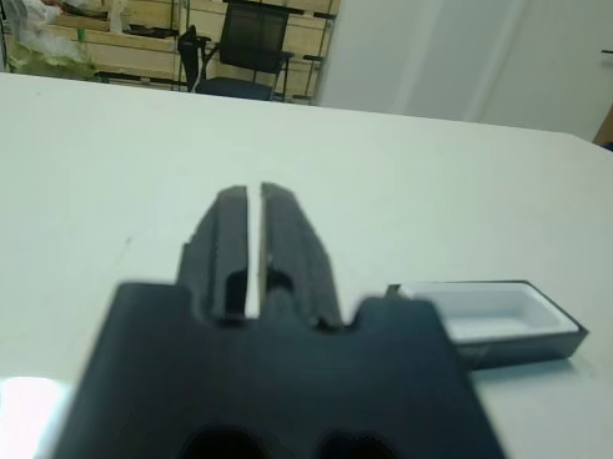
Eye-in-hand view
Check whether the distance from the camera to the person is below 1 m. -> I don't see a person.
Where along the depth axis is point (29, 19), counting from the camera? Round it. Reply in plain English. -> Point (29, 19) sits about 1.9 m away.
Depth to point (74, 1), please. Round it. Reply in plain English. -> Point (74, 1) sits about 2.3 m away.
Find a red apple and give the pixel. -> I can't find the red apple in this picture.
